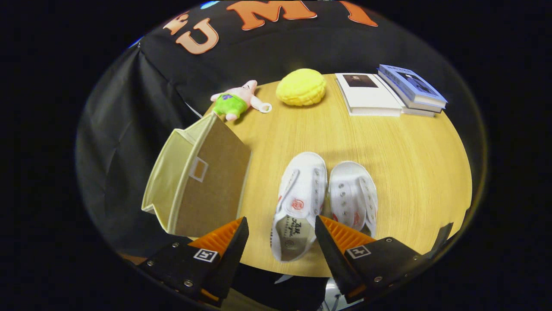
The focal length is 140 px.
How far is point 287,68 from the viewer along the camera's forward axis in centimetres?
59.4

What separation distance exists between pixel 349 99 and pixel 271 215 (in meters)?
0.41

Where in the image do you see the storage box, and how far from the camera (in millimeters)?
[196, 177], 201 millimeters

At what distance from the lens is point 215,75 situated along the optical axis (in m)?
0.66

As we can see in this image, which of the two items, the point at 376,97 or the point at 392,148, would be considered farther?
the point at 376,97

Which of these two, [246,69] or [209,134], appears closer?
[209,134]

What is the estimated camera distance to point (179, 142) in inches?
13.00

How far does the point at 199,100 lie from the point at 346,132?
1.04 metres

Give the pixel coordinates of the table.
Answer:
[409, 164]

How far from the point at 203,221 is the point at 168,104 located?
968 millimetres

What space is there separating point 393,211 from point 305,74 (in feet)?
1.52

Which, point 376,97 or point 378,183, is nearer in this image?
point 378,183

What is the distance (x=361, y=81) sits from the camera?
14.56 inches

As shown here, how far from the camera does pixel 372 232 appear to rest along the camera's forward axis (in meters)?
0.14

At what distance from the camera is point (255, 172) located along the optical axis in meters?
0.35

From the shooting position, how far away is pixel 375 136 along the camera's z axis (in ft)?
0.95

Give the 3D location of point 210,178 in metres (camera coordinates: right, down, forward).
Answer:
(-0.126, 0.036, 0.234)

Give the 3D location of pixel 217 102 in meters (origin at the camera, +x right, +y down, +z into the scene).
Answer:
(-0.228, -0.247, 0.441)

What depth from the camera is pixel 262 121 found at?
1.489 feet
